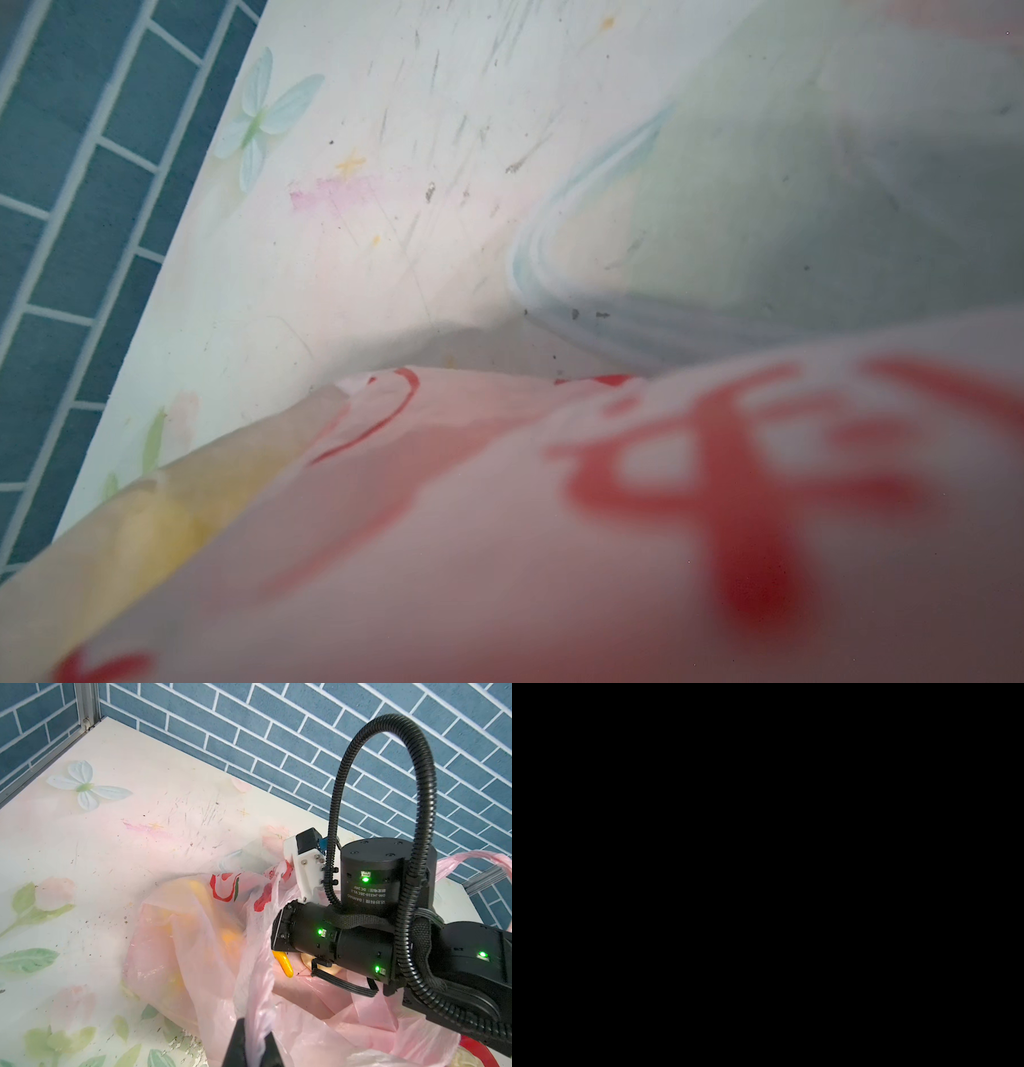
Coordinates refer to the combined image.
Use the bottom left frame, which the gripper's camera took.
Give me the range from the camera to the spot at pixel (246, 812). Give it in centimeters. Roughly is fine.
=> 54
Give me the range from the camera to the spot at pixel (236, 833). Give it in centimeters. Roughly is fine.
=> 49
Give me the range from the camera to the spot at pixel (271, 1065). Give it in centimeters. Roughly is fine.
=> 7
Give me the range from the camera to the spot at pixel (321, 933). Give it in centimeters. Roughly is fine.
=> 23
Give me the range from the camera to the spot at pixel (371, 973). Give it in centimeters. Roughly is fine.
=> 21
